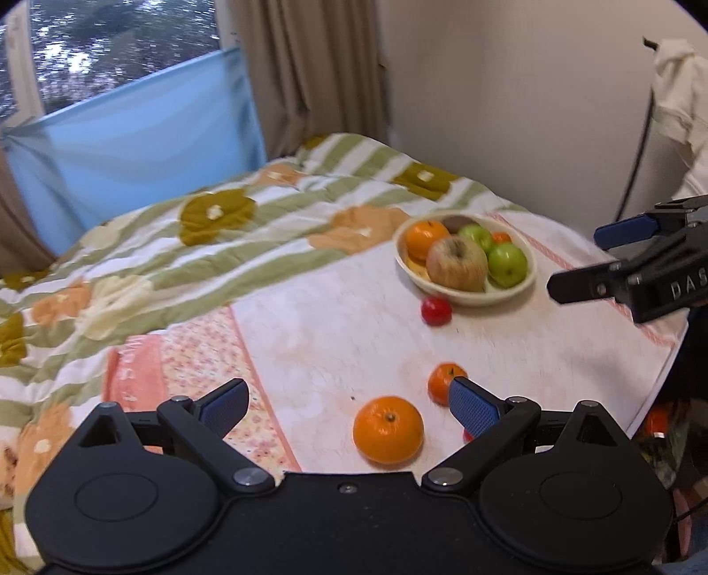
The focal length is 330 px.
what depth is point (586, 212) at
827 mm.
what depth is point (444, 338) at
355 mm.
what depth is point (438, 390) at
286 mm.
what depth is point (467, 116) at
1054 mm.
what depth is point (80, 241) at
979 mm.
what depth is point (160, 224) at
945 mm.
